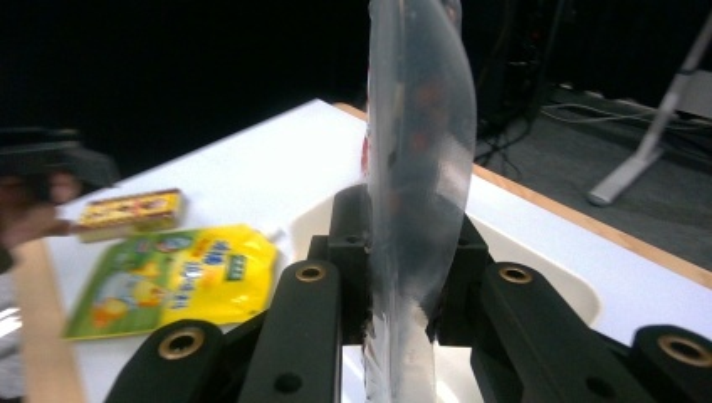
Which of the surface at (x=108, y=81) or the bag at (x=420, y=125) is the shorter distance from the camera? The bag at (x=420, y=125).
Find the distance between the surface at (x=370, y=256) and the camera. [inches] Around 3.0 inches.
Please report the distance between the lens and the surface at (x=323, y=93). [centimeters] Around 158.2 centimeters.
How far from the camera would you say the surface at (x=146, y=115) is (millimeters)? Around 1084 millimeters.
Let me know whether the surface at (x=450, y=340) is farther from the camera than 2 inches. Yes.
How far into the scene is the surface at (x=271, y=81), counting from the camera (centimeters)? Around 138.0 centimeters.
